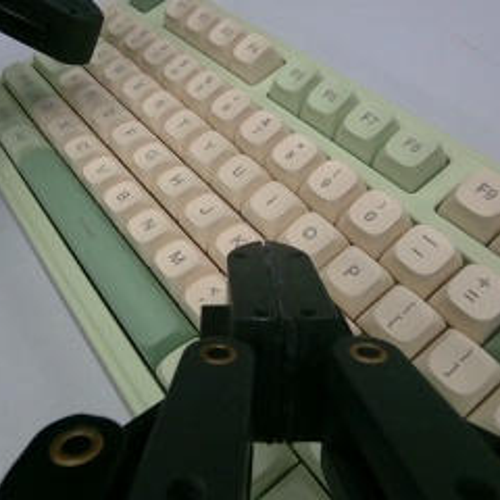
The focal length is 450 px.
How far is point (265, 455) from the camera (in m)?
0.108
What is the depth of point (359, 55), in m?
0.234
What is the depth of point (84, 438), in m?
0.056
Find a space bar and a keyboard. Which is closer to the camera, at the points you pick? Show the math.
Space bar: at (159, 328), depth ≈ 13.8 cm
Keyboard: at (180, 151), depth ≈ 18.8 cm
Depths: 13.8 < 18.8
Closer: space bar
